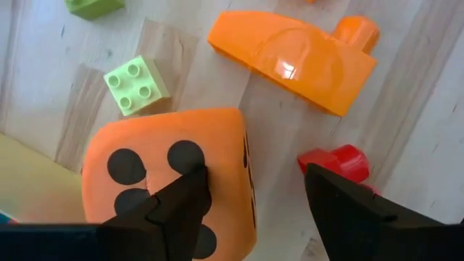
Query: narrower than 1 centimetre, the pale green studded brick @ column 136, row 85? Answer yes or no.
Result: No
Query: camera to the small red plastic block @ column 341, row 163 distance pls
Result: Approximately 14.7 centimetres
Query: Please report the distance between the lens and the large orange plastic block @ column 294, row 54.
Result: Approximately 13.2 centimetres
